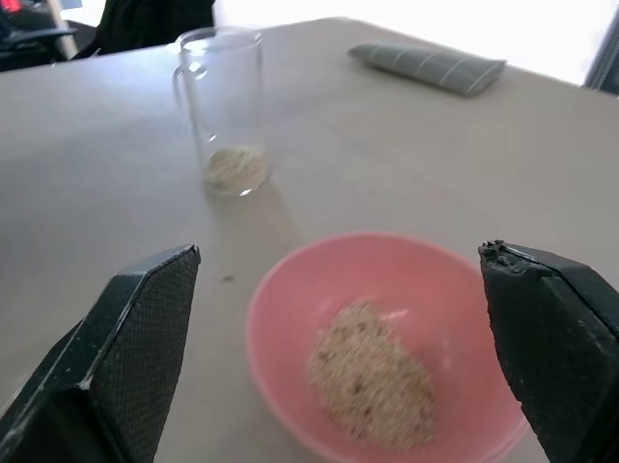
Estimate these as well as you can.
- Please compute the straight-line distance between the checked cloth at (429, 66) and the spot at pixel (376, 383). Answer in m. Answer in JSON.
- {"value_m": 0.496}
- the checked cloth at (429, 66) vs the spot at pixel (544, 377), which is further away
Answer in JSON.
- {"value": "checked cloth at (429, 66)"}
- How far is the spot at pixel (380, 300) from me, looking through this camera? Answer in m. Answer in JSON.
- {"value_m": 0.247}
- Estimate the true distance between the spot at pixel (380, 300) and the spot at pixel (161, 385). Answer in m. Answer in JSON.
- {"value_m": 0.187}
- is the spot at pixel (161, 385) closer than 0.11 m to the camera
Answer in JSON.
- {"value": true}
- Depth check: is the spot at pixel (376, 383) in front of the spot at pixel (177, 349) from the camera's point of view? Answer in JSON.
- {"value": false}
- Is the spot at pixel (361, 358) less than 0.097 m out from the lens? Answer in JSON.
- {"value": false}
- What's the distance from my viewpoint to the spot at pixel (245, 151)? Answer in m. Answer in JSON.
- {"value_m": 0.354}
